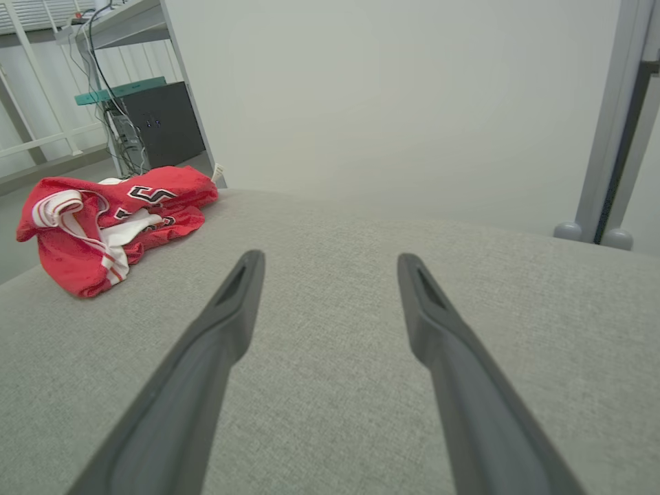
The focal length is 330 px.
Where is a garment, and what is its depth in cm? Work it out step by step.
Position in the image: (97, 222)
Edge pixels: (41, 258), (174, 167)
Span in pixels = sqrt((174 - 41)^2 + (258 - 167)^2) = 161 px
Actual span ≈ 18.7 cm
Depth = focal length * actual span / span in pixels = 330 * 18.7 / 161 = 38.3 cm
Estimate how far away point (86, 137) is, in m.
2.506
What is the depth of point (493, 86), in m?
0.515
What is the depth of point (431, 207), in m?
0.678
